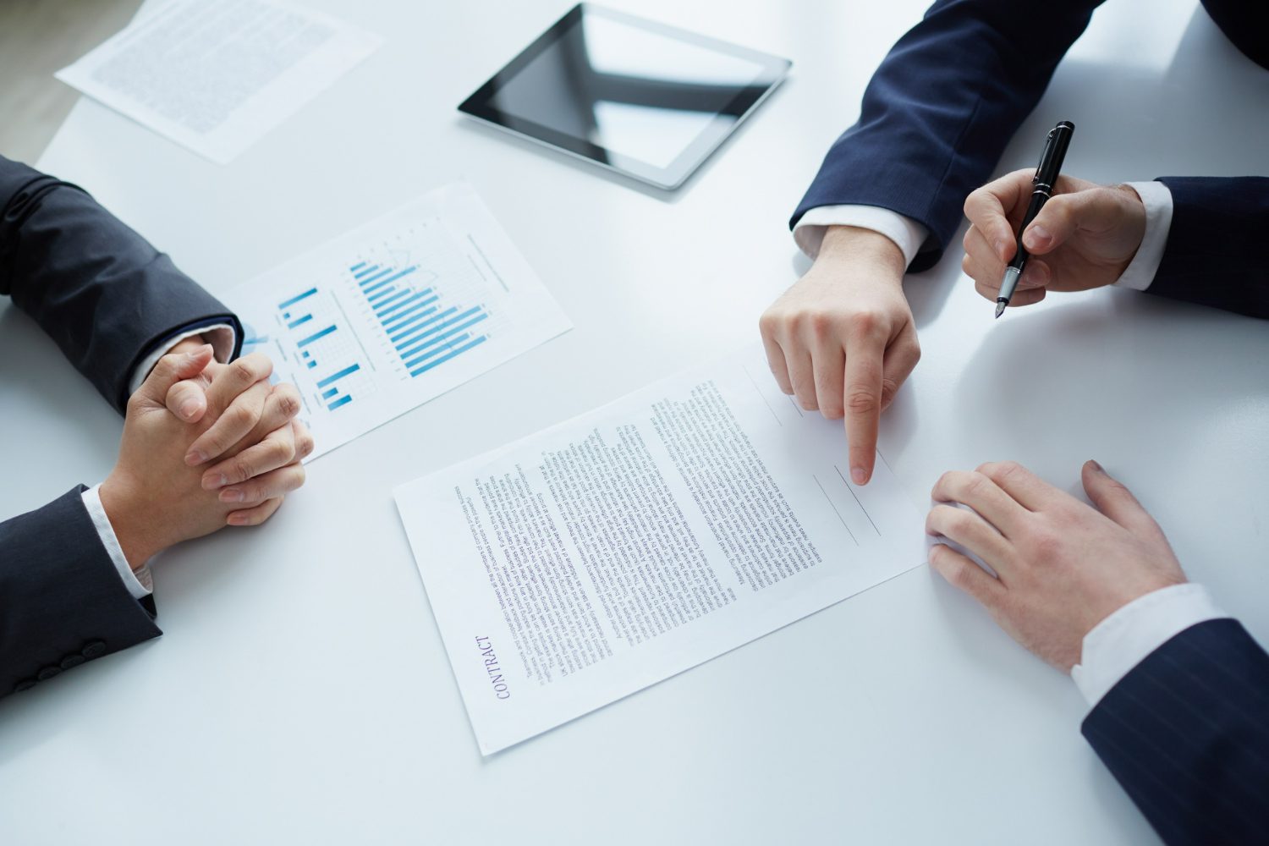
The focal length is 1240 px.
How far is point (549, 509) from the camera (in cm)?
74.1
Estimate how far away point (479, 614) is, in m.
0.708
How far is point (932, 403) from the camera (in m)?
0.750
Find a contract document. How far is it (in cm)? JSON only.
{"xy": [646, 543], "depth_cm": 71.6}
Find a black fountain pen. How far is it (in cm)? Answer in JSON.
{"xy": [1037, 205], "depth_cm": 75.1}
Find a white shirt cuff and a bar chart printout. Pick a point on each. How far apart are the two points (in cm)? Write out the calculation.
White shirt cuff: pixel (1139, 635), depth ~ 62.0 cm
Bar chart printout: pixel (398, 314), depth ~ 86.4 cm
Gap in the image plane ~ 45.5 cm
Depth gap = 86.4 - 62.0 = 24.4 cm
Total distance = sqrt(gap in the image plane**2 + depth gap**2) = sqrt(45.5**2 + 24.4**2) = 51.6 cm
